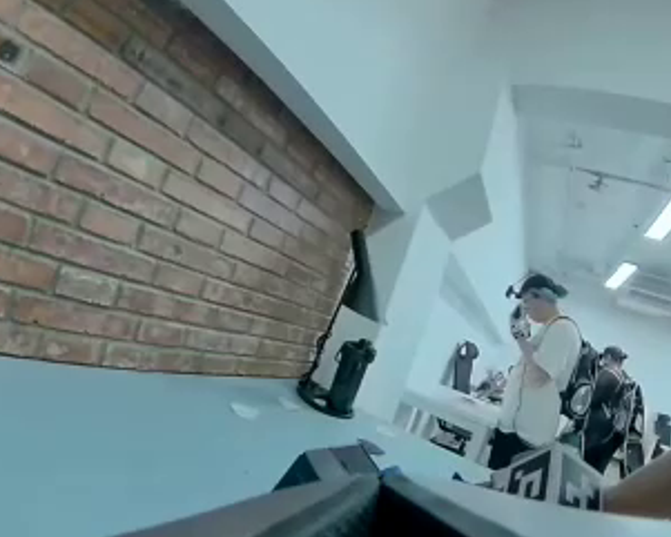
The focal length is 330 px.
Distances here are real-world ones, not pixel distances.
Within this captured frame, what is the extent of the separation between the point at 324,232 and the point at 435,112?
0.611m

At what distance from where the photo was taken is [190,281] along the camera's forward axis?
71.5cm

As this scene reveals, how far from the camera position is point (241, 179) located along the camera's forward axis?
0.767 m

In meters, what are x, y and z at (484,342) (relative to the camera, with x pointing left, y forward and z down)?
(-1.767, 3.669, 0.860)

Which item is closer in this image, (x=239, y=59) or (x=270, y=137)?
(x=239, y=59)

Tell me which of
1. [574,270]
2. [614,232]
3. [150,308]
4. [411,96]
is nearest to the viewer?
[150,308]

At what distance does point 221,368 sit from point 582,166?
372.6 centimetres

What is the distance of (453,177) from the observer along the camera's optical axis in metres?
1.133

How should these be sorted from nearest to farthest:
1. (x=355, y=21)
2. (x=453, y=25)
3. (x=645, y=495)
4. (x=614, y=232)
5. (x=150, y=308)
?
1. (x=645, y=495)
2. (x=150, y=308)
3. (x=355, y=21)
4. (x=453, y=25)
5. (x=614, y=232)

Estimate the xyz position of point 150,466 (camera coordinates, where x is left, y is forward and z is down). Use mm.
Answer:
(240, 359, 242)

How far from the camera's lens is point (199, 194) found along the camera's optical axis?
0.691 metres

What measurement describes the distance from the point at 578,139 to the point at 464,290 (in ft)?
6.574

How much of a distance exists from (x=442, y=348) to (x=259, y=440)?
94.89 inches

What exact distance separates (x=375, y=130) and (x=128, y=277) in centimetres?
69.3

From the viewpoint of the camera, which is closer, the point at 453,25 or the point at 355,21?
the point at 355,21

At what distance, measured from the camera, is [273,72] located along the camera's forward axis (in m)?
0.630

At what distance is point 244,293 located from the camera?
2.764 ft

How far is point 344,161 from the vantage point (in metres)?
0.906

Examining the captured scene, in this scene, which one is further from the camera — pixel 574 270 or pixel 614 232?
pixel 574 270

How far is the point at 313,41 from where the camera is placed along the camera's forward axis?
64.4 centimetres

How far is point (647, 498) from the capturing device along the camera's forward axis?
181 millimetres

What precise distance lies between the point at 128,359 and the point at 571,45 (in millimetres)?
1923

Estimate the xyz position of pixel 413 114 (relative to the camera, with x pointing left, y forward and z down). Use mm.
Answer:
(-238, 1016, -495)
